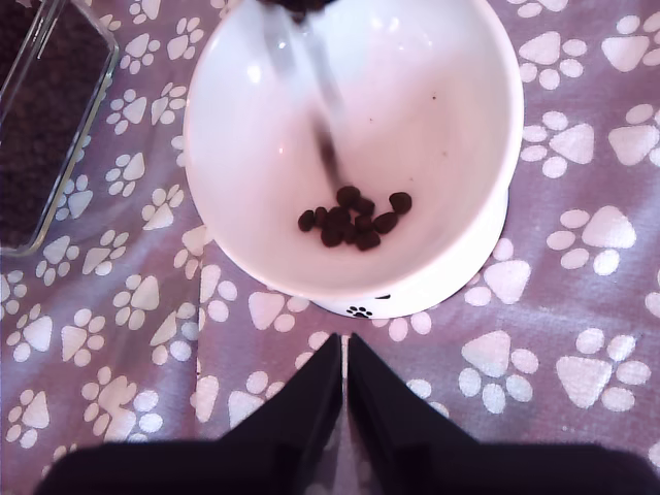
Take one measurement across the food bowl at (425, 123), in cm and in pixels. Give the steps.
Real span ≈ 12.7 cm
Opposite edges: (187, 159), (516, 159)
Span in the image = 516 − 187 = 329 px
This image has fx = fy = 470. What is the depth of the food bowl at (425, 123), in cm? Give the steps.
Depth = focal length × real span ÷ span in the image = 470 × 12.7 ÷ 329 = 18.1 cm
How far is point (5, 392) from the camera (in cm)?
27.6
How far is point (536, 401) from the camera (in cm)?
18.7
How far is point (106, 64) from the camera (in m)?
0.32
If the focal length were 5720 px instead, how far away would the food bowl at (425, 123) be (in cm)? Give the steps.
Depth = focal length × real span ÷ span in the image = 5720 × 12.7 ÷ 329 = 220.8 cm
